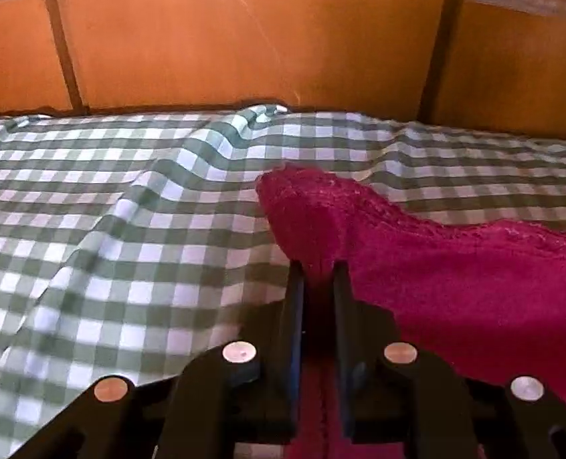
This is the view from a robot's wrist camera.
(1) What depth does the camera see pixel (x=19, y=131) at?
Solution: Pixel (x=19, y=131) sits about 374 millimetres away.
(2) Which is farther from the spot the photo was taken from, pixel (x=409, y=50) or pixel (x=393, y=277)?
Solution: I think pixel (x=409, y=50).
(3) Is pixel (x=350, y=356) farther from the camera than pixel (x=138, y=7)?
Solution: No
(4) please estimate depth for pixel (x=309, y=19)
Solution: I'd say 344 millimetres.
